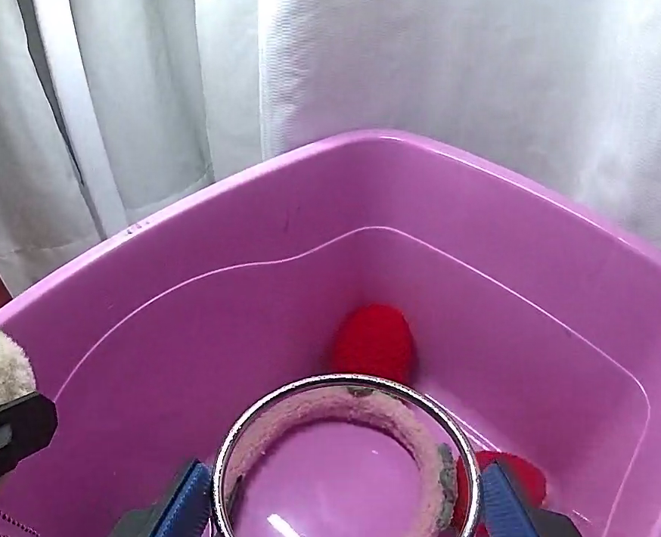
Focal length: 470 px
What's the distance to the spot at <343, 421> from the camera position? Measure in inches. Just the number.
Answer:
12.9
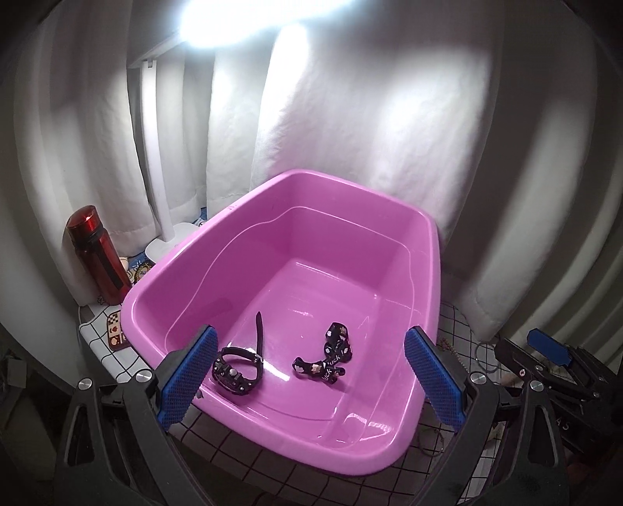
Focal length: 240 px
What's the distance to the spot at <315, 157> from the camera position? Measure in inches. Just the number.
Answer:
14.9
